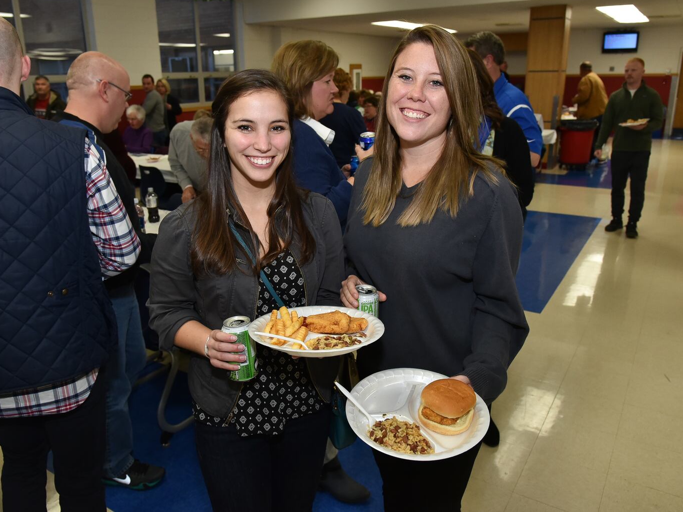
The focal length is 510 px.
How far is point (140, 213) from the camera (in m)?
2.79
